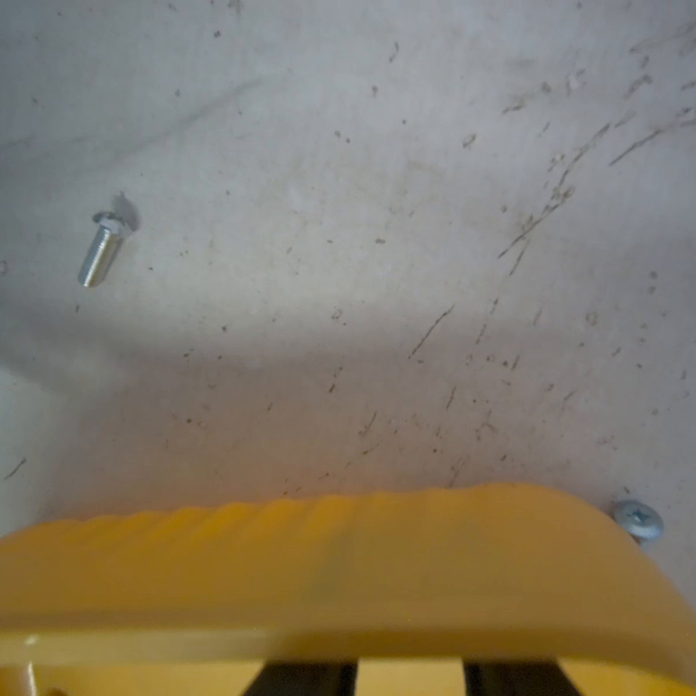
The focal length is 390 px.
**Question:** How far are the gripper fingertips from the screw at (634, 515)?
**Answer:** approximately 7.0 cm

